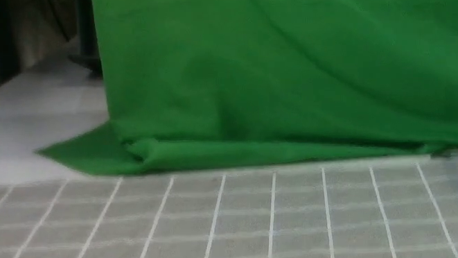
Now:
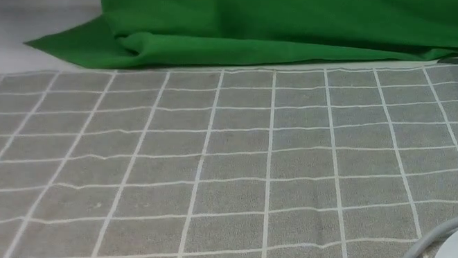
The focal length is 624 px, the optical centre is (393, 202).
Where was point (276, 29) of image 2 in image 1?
[275, 131]
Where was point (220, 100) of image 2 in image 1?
[222, 204]
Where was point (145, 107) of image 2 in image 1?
[149, 214]
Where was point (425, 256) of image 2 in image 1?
out of view
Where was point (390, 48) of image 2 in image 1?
[385, 145]
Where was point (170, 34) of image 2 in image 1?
[173, 140]
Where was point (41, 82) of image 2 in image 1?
[49, 192]
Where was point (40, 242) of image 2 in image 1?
out of view
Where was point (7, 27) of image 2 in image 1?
[16, 136]
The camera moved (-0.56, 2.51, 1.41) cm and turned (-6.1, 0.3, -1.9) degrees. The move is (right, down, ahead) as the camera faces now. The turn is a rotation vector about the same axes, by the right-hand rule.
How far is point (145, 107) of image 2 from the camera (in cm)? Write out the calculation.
In image 1: (149, 214)
Lens distortion: small
With the camera's turn undone = (149, 214) rotated by (6.1, -0.3, 1.9) degrees = (145, 139)
Shift in y = 139 - 107 = 32 px
Pixels from centre = 139 - 202 = -63 px
Depth = (focal length × move down - pixels from centre × move ahead) / shift = (624 × 2.51 - (-63) × 1.41) / 32 = (1566.24 - (-88.83)) / 32 = 1655.07 / 32 = 51.7 cm
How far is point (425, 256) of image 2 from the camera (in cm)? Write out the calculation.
In image 1: out of view, so can't triangulate
Depth ≈ 37.2 cm
